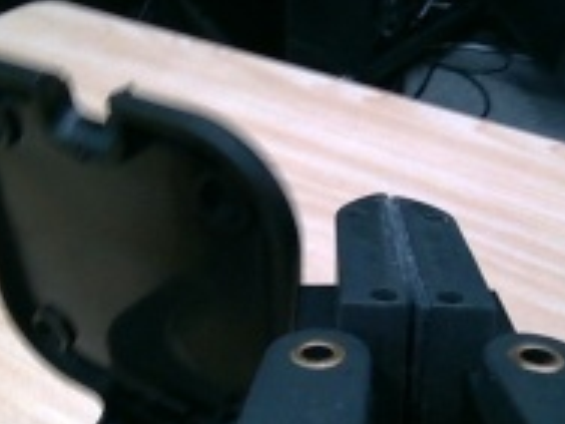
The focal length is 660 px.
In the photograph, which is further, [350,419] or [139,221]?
[139,221]

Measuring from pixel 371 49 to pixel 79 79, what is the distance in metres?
1.19

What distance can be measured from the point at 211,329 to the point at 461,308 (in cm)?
6.3

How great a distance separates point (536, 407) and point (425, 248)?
35 mm

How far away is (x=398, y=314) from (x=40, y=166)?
80 mm

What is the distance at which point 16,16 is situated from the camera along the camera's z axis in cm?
56.7

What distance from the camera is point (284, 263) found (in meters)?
0.09

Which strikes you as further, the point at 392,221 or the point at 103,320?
the point at 103,320

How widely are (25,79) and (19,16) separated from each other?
19.82 inches

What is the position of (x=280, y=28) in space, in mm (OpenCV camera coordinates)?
(0, -433, 1565)

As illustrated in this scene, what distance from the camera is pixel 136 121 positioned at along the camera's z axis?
10.6cm

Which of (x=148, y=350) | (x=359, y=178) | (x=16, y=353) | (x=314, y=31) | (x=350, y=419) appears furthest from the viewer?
(x=314, y=31)

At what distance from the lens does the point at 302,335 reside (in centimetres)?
7.7

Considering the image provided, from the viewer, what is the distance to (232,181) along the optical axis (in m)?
0.10

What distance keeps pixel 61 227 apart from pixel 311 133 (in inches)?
10.84

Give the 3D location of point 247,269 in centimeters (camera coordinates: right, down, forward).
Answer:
(-0.5, 0.9, 9.9)

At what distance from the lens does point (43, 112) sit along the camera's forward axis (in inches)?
4.64

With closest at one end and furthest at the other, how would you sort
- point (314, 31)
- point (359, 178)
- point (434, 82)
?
point (359, 178), point (314, 31), point (434, 82)

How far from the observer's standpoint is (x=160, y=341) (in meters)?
0.14

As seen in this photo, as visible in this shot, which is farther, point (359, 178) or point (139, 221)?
point (359, 178)

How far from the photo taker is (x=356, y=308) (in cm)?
8.0

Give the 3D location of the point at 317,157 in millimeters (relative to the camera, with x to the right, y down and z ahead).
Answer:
(21, -31, 378)

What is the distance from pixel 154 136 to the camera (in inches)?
4.23
